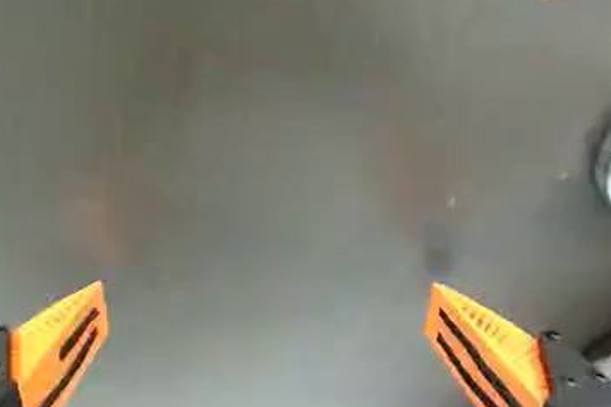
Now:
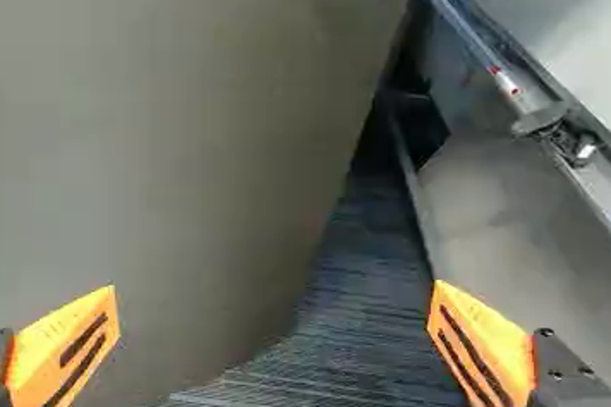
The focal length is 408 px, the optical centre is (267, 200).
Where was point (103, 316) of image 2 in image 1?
moved
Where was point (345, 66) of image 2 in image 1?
hidden
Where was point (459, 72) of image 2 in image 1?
hidden
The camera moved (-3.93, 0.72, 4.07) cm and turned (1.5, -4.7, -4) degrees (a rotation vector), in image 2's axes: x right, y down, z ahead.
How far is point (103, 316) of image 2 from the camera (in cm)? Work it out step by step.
In image 1: it moved, so can't triangulate
Estimated depth ≈ 17.5 cm
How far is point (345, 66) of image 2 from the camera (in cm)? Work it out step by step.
In image 1: hidden, so can't triangulate
Estimated depth ≈ 57.8 cm
